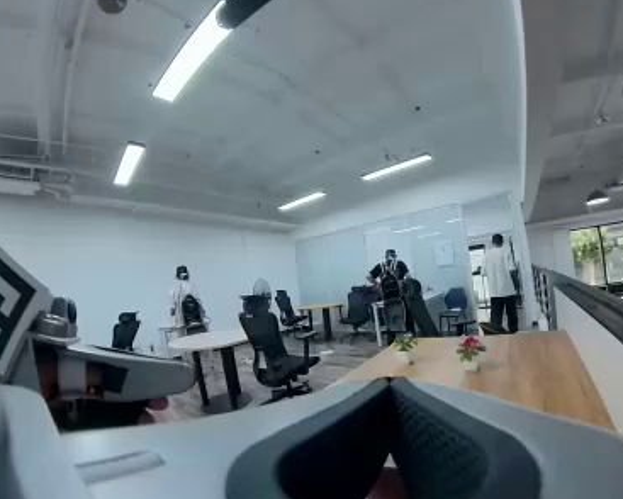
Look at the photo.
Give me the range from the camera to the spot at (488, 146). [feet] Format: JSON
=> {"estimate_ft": 11.8}
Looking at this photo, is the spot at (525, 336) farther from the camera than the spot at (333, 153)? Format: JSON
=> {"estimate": false}
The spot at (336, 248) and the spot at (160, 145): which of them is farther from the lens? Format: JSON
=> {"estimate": "spot at (336, 248)"}
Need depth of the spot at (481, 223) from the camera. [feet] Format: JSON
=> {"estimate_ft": 13.8}
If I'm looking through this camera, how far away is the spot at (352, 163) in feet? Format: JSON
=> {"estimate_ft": 16.7}
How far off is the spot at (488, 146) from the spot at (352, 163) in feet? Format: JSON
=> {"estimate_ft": 8.8}
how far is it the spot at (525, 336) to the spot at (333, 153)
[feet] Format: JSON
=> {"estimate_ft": 14.8}
